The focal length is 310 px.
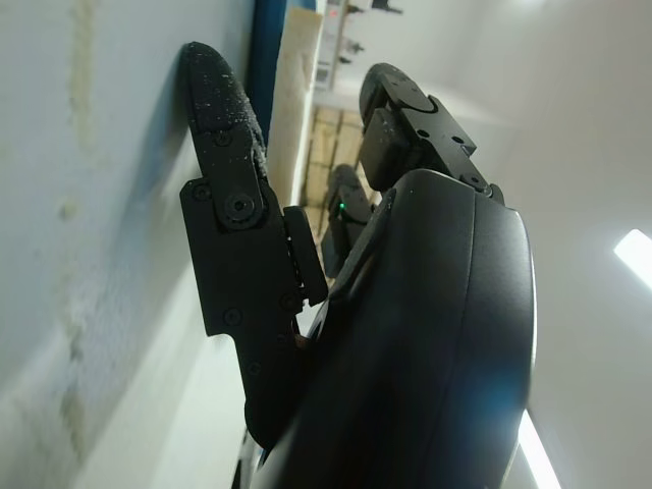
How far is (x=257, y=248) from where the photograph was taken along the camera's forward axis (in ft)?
0.251

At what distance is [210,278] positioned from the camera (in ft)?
0.243

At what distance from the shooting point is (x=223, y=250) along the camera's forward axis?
0.076 m

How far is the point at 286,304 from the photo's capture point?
0.246ft

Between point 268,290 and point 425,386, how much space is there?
0.131ft

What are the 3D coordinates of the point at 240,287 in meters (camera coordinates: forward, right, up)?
(0.074, -0.018, -0.012)

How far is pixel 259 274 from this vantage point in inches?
2.97

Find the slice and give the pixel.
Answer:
[297, 92]

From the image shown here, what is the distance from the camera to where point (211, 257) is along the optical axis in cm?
7.5

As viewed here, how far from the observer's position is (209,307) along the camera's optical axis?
7.3 cm

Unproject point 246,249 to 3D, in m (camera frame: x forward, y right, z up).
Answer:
(0.076, -0.017, -0.002)

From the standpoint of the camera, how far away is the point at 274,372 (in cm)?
7.1
